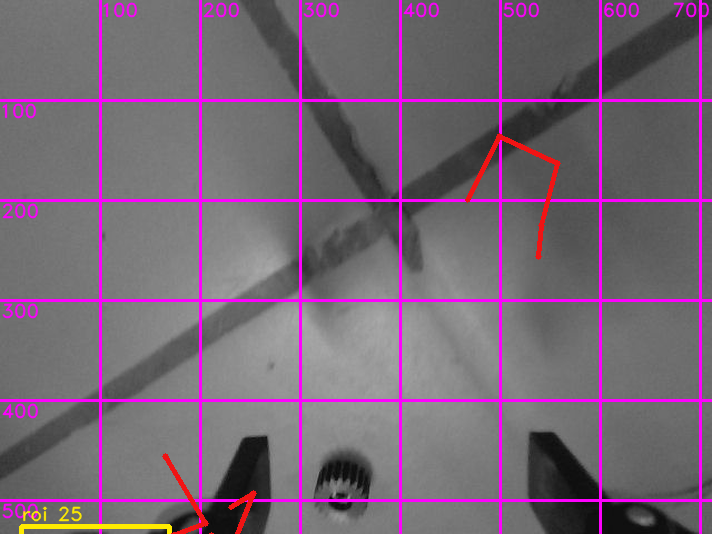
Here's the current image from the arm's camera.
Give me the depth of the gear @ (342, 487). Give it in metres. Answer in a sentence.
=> The camera's distance to the gear @ (342, 487) comes out to 0.202 metres.
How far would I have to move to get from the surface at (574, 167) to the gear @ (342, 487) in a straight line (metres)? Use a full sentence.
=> The vector from the surface at (574, 167) to the gear @ (342, 487) has a length of 0.146 metres.
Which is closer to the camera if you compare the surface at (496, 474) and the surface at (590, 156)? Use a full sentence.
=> Looking at the surface at (496, 474) and the surface at (590, 156), the camera sits closer to the surface at (590, 156).
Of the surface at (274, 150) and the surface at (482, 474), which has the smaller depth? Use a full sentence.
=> Checking the surface at (274, 150) against the surface at (482, 474), the one with less depth is the surface at (274, 150).
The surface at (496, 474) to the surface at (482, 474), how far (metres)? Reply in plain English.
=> Straight-line distance, the surface at (496, 474) to the surface at (482, 474): 0.006 metres.
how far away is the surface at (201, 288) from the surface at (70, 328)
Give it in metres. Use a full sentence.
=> The Euclidean distance from the surface at (70, 328) to the surface at (201, 288) measures 0.057 metres.
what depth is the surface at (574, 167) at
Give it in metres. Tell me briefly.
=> The depth of the surface at (574, 167) is 0.167 metres.
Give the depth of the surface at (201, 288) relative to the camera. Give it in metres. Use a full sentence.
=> The estimated depth of the surface at (201, 288) from the camera is 0.189 metres.
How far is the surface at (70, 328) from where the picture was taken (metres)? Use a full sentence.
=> From the viewpoint of this photo, the surface at (70, 328) is 0.199 metres away.
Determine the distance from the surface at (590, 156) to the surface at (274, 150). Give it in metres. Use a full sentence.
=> The estimated distance from the surface at (274, 150) to the surface at (590, 156) is 0.103 metres.
